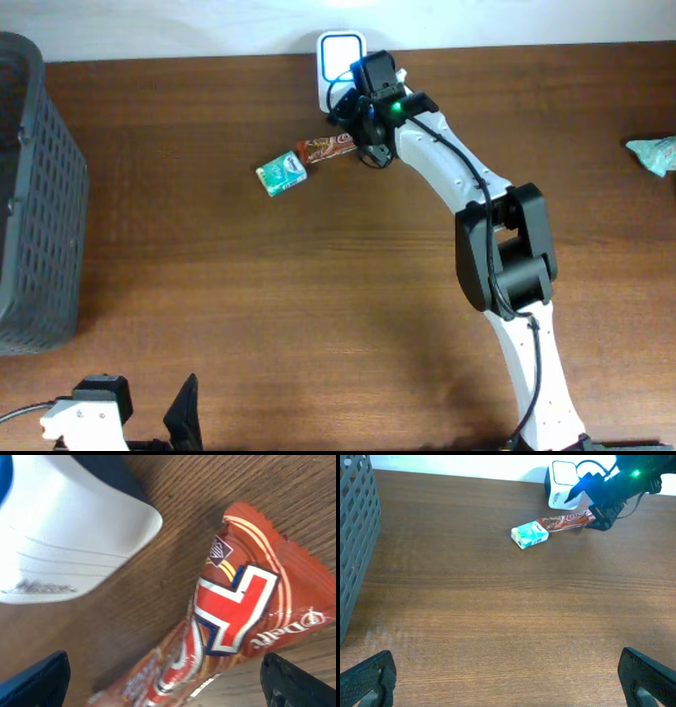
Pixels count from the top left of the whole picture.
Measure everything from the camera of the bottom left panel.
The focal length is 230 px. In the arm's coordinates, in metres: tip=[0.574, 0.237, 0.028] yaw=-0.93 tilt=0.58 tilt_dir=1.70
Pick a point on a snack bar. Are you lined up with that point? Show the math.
Snack bar: at (237, 616)
Spot straight below the gripper: (169, 658)
Error right in the picture ≈ 0.027 m
Error up in the picture ≈ 0.024 m
Picture right, in the arm's axes = (cos(yaw), sin(yaw)) = (cos(-0.93), sin(-0.93)) = (0.598, -0.802)
Picture up, in the arm's axes = (-sin(yaw), cos(yaw)) = (0.802, 0.598)
Move = error right * picture right + error up * picture up = 0.027 * (0.598, -0.802) + 0.024 * (0.802, 0.598) = (0.035, -0.007) m
Target = tip + move = (0.574, 0.237) + (0.035, -0.007) = (0.609, 0.230) m
Distance to move = sqrt(0.035^2 + (-0.007)^2) = 0.036 m
Lined up (within 0.02 m)? 0.036 >= 0.02, so no
